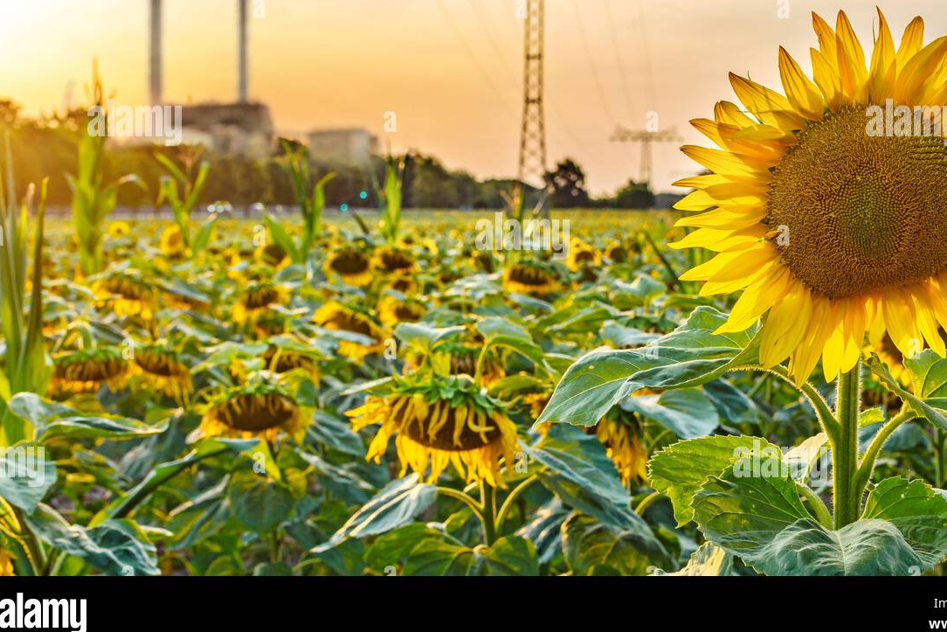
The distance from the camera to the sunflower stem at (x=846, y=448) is 0.901 m.
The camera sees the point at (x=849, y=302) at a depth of 0.908 m.
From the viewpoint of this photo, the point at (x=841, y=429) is 0.906 m away.
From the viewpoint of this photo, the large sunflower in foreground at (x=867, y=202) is 0.853 m away.
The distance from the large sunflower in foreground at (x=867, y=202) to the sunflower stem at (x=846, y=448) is 0.176 m.
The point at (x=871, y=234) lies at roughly 0.865 m from the camera.
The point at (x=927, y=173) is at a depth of 0.875 m.
